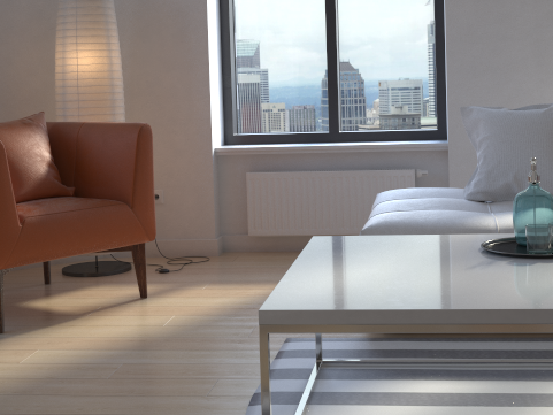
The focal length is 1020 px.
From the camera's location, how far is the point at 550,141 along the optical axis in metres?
4.24

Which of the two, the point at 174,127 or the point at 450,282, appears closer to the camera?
the point at 450,282

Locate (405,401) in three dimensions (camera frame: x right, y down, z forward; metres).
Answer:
(0.38, 0.57, 3.02)

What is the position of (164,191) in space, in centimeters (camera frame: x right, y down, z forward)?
(-62, -9, 574)

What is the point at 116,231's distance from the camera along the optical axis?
14.7 feet

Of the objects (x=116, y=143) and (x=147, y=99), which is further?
(x=147, y=99)

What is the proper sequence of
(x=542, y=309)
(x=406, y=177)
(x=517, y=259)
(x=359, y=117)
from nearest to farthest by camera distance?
1. (x=542, y=309)
2. (x=517, y=259)
3. (x=406, y=177)
4. (x=359, y=117)

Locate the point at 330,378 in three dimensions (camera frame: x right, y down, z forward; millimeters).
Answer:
(173, 542, 3281)

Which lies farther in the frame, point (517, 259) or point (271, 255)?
point (271, 255)

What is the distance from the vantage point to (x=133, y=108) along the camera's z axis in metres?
5.71

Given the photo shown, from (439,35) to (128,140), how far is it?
6.84ft

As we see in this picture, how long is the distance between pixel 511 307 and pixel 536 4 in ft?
11.3

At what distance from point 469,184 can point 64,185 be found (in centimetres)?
188

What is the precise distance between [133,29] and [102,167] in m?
1.29

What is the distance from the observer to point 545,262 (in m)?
2.77

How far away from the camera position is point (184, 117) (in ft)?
18.6

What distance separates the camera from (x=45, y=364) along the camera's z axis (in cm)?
363

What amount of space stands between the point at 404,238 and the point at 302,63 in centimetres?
290

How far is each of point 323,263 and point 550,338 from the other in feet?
3.94

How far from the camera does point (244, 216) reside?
19.2ft

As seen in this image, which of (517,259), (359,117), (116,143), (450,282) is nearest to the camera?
(450,282)

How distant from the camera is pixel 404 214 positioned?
12.9 ft

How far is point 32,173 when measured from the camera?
14.7 feet
